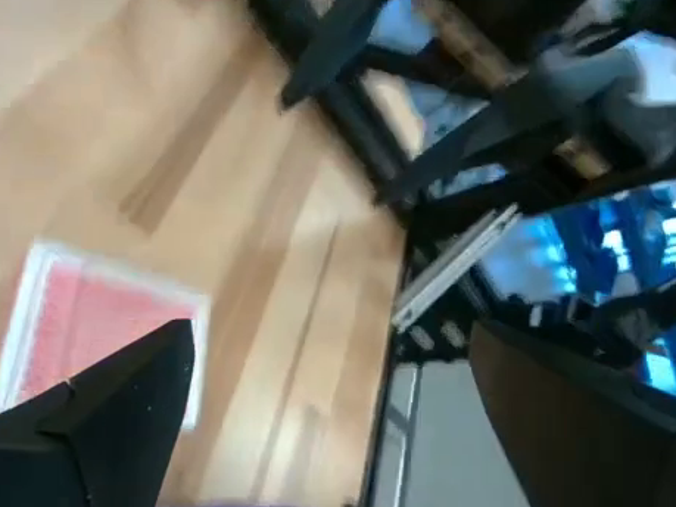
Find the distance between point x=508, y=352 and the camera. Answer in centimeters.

9.4

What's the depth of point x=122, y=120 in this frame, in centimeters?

24.8

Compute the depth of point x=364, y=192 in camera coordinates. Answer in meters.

0.453

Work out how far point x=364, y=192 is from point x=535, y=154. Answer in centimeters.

24.9

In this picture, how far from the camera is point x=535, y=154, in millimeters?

212

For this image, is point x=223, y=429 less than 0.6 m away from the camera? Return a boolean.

True

